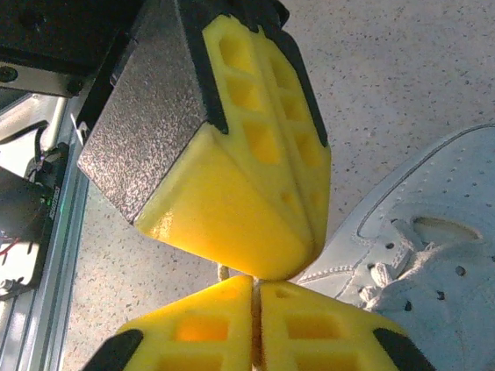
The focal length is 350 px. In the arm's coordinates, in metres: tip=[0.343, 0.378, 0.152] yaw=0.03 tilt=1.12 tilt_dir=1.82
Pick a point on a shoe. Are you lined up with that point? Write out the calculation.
Shoe: pixel (430, 254)
Going straight down, the gripper lands at: (256, 293)
Gap right in the image ≈ 0.049 m
Gap up in the image ≈ 0.024 m
Image right, in the arm's axes = (cos(yaw), sin(yaw)) = (cos(0.03), sin(0.03)) = (1.000, 0.030)
Image up, in the arm's axes = (-sin(yaw), cos(yaw)) = (-0.030, 1.000)
Move = gap right * image right + gap up * image up = 0.049 * (1.000, 0.030) + 0.024 * (-0.030, 1.000) = (0.048, 0.025) m
New position = tip + move = (0.343, 0.378) + (0.048, 0.025) = (0.391, 0.403) m
Distance to move = sqrt(0.048^2 + 0.025^2) = 0.054 m
Lined up (within 0.02 m)? 0.054 >= 0.02, so no
